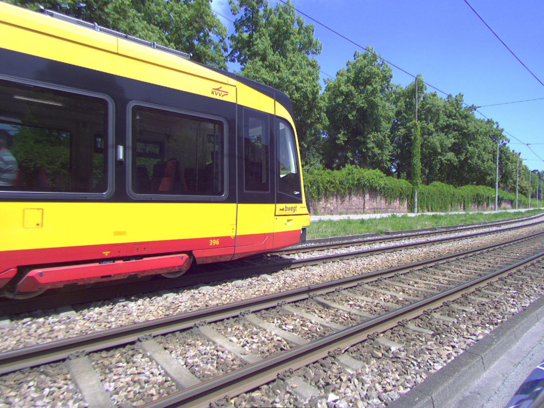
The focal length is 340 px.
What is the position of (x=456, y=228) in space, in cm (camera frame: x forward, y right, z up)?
(1899, 1048, -132)

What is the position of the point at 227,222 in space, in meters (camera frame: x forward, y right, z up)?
(5.47, -0.71, -0.29)

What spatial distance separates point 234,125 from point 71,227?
2745 mm

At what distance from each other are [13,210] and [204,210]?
2.31m

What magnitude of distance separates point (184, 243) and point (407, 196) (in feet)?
97.7

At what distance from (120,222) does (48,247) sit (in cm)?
83

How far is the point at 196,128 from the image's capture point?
7390mm

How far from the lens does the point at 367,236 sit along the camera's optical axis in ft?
42.1

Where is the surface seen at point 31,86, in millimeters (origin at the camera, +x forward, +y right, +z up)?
(3877, -2741, 1290)

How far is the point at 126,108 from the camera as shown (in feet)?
14.9

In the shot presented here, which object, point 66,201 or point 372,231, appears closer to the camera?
point 66,201

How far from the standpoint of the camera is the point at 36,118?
5.83 meters

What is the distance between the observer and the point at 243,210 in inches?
222

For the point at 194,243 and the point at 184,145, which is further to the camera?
the point at 184,145

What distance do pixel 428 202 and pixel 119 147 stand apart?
115 ft

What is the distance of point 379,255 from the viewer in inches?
345

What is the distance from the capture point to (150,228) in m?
4.68

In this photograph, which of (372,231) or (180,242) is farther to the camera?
(372,231)

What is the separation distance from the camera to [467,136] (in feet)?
148

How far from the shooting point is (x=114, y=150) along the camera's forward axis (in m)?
4.36

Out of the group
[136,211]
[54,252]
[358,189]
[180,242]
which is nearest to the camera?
[54,252]

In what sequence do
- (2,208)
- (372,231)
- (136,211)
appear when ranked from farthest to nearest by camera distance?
(372,231)
(136,211)
(2,208)

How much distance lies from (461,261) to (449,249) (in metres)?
1.68
